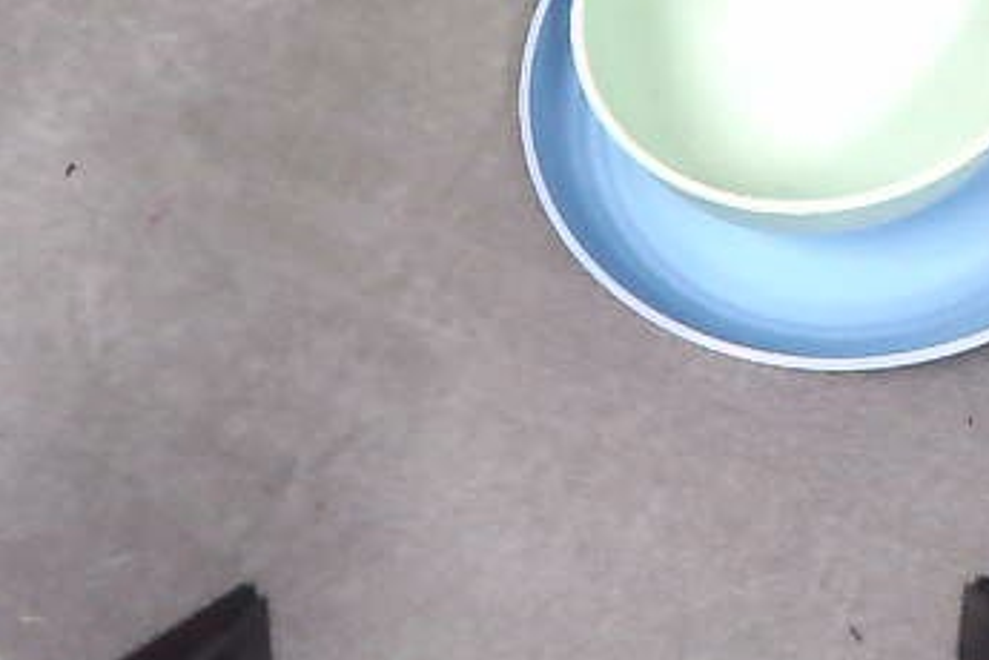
Question: Is the pointing axis of your fingers within 0.04 meters of the green bowl @ x=827, y=7? Reply YES or NO.
Answer: NO

Question: Would the hand remain short of the green bowl @ x=827, y=7 following a 0.5 meters forward move along its axis? Reply YES or NO.
Answer: NO

